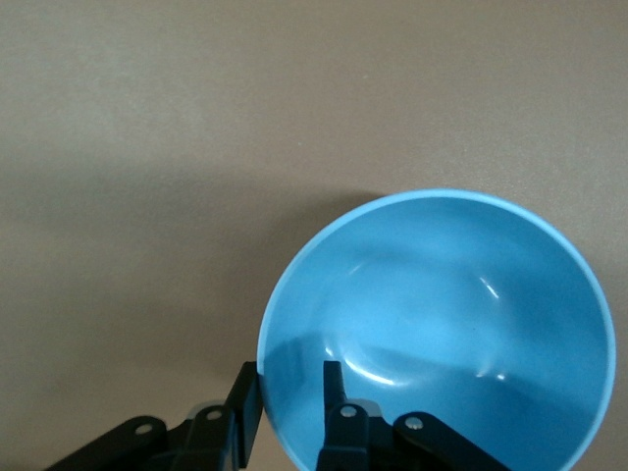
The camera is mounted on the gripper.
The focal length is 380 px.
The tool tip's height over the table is 3.1 centimetres.
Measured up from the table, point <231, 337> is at 0.0 centimetres.
